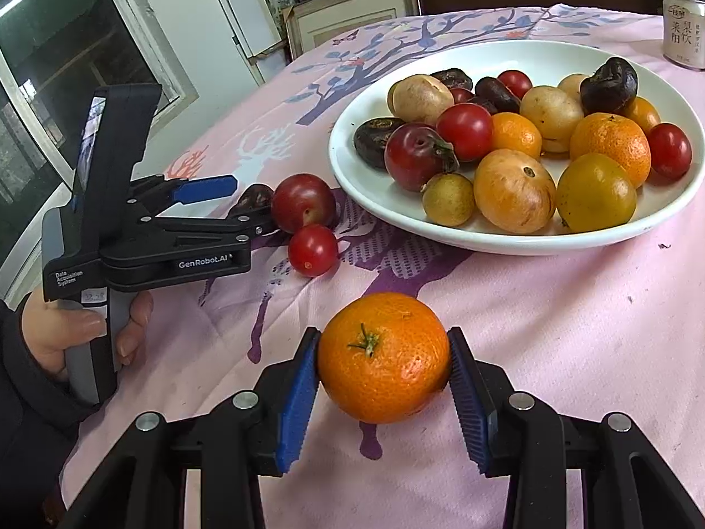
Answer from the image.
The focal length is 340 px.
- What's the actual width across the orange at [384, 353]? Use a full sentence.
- The width of the orange at [384, 353] is 4 cm.
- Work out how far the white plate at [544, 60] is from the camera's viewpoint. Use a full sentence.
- The z-distance from the camera to the white plate at [544, 60] is 25 cm.
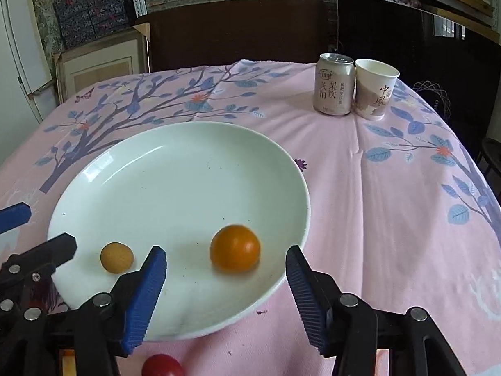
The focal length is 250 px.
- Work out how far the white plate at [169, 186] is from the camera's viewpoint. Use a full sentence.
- The z-distance from the camera to the white plate at [169, 186] is 28 cm.
